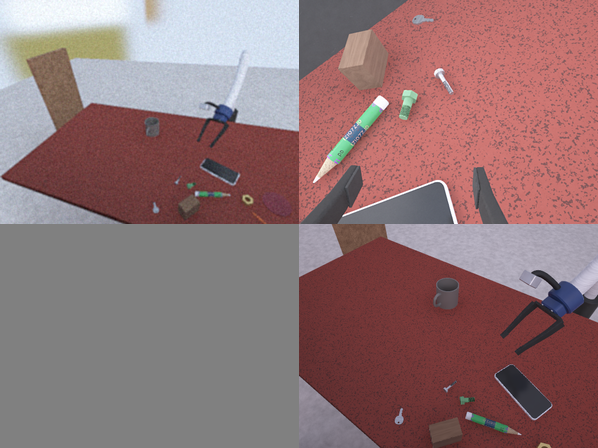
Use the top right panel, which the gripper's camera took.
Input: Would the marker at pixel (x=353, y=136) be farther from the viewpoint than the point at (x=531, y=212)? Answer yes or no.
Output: Yes.
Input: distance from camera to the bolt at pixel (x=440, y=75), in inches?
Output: Around 12 in.
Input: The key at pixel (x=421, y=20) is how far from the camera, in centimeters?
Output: Around 40 cm.
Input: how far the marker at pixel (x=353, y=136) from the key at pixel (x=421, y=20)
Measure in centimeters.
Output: Around 22 cm.
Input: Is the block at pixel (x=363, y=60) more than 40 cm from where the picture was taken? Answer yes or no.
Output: No.
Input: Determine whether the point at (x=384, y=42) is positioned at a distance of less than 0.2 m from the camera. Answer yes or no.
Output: No.
